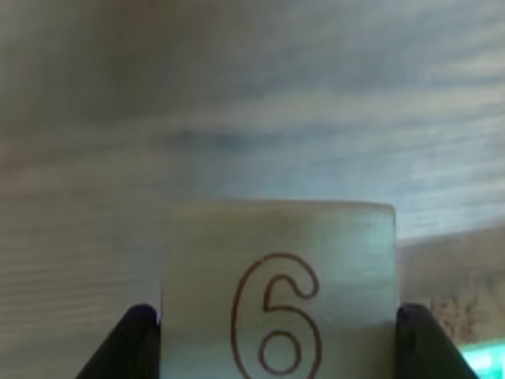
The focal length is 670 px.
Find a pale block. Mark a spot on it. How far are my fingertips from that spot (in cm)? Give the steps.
Where the fingertips would meet: pixel (259, 343), depth ≈ 9.5 cm
Pale block: pixel (279, 279), depth ≈ 8.3 cm
Ahead = object depth − fingertip depth = 8.3 − 9.5 = -1.2 cm
Right of the fingertips ≈ 0.3 cm
Down from the fingertips ≈ -1.2 cm
Total distance = √(ahead² + right² + down²) = √((-1.2)² + 0.3² + (-1.2)²) = 1.7 cm
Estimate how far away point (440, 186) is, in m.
0.211
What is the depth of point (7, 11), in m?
0.192
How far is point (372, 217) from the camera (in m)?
0.086
